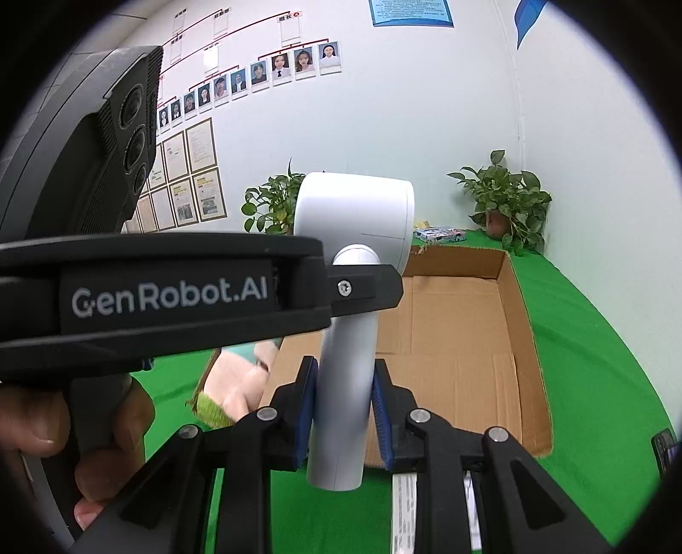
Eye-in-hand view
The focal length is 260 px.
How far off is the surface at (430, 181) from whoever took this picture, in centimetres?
Looks like 102.3 cm.

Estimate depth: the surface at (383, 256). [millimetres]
110 mm, roughly.

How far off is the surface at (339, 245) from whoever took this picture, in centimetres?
Depth: 10.9 cm.

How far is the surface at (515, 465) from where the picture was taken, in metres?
About 0.052 m.

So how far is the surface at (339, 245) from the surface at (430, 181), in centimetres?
About 109.5 cm apart.

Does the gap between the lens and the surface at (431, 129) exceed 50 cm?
yes

